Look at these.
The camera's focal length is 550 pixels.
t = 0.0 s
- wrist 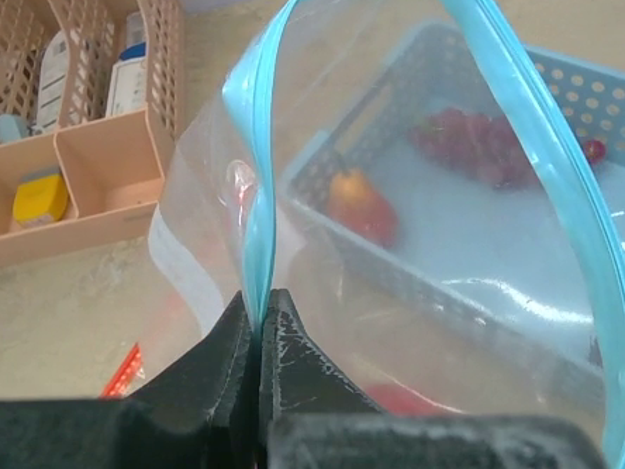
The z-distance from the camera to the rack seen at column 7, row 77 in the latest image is 21.3 inches.
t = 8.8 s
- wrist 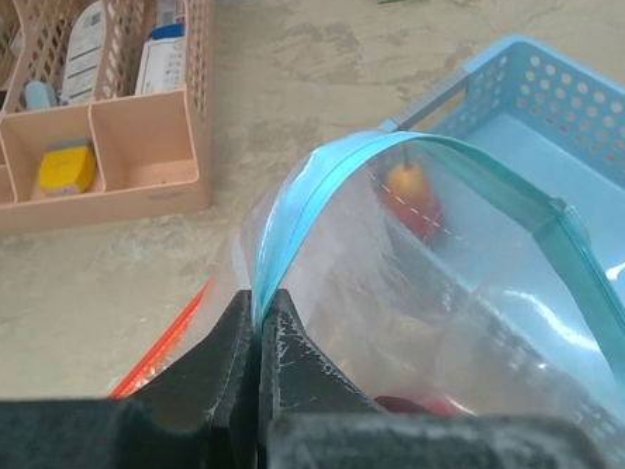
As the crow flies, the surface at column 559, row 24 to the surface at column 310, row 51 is 10.5 inches.
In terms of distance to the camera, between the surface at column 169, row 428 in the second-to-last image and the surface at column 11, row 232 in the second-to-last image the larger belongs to the surface at column 11, row 232 in the second-to-last image.
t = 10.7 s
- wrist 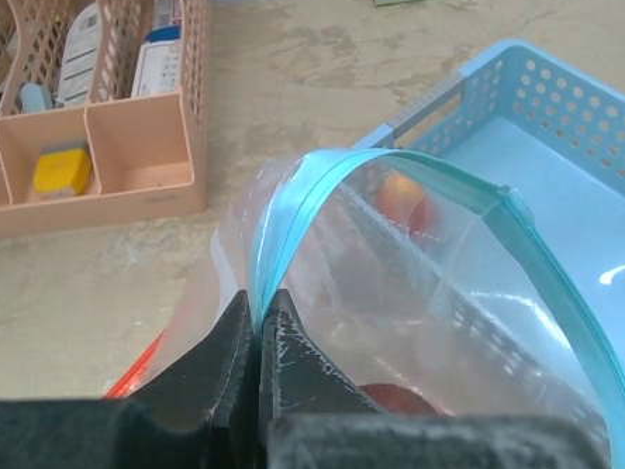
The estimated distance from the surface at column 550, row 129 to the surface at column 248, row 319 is 17.0 inches.
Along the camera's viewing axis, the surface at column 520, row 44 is 17.5 inches out.
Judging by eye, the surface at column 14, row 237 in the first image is 18.3 inches from the camera.
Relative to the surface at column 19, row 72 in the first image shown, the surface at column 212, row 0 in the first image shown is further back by 3.5 inches.
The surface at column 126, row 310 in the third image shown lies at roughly 17.5 inches from the camera.
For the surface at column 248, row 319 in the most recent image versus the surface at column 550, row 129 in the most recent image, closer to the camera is the surface at column 248, row 319 in the most recent image.
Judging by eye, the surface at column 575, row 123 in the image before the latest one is 17.9 inches from the camera.
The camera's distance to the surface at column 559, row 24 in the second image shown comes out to 22.6 inches.
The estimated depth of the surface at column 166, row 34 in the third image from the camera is 22.9 inches.
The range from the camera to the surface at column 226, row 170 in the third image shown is 20.2 inches.
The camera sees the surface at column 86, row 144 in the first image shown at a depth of 18.3 inches.
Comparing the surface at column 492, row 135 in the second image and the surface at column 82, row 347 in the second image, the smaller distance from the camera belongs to the surface at column 82, row 347 in the second image.
